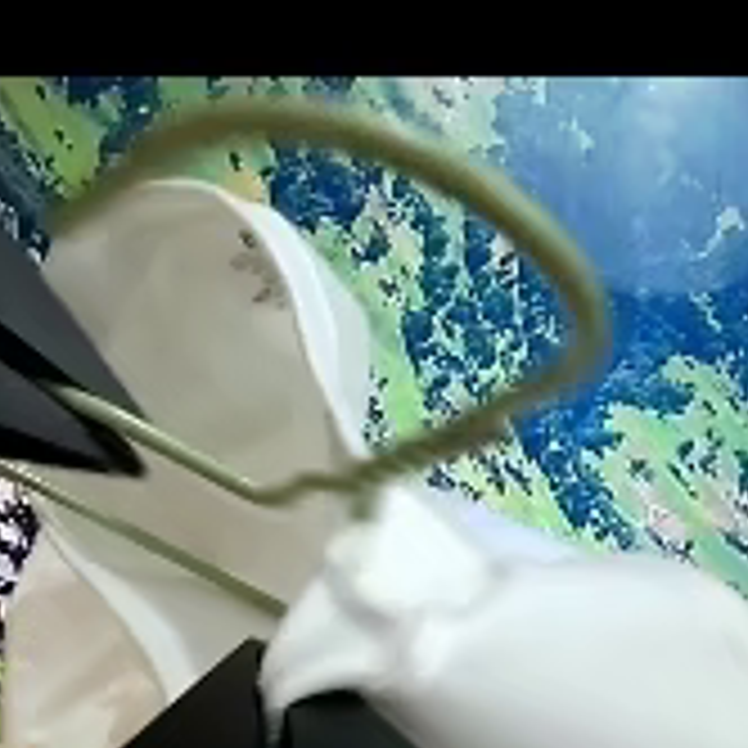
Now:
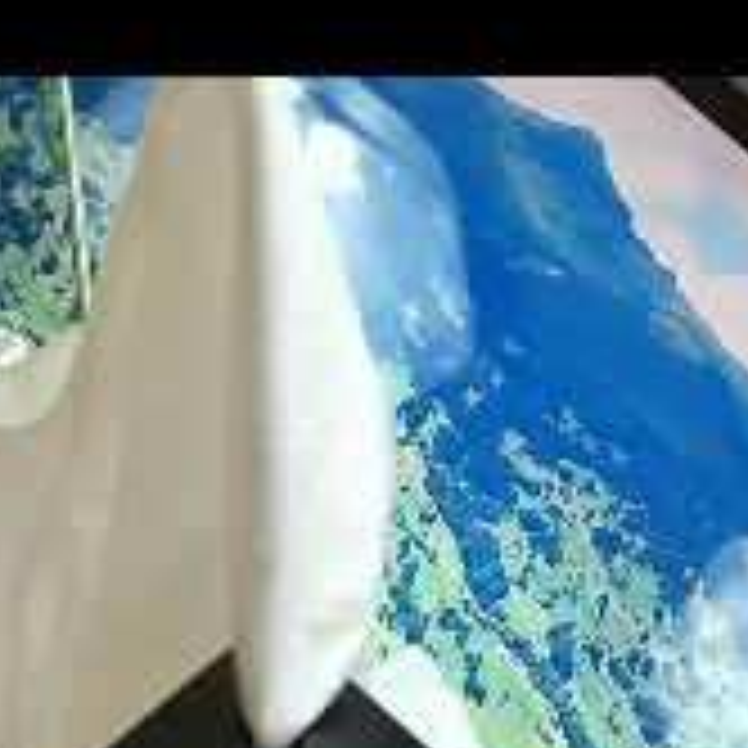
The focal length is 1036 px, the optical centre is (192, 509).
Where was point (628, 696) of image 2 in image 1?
out of view
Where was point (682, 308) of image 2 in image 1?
out of view
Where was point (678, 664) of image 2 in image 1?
out of view
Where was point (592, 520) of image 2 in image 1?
out of view
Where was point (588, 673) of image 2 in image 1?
out of view
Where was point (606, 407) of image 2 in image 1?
out of view
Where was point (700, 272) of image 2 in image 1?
out of view
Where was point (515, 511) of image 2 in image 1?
out of view
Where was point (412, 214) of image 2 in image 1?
out of view
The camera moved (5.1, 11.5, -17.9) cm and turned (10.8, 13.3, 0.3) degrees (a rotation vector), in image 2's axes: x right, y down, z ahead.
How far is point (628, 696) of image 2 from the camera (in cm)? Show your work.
Match in image 1: out of view, so can't triangulate
Depth ≈ 57.5 cm
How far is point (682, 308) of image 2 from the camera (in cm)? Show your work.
Match in image 1: out of view, so can't triangulate
Depth ≈ 63.0 cm
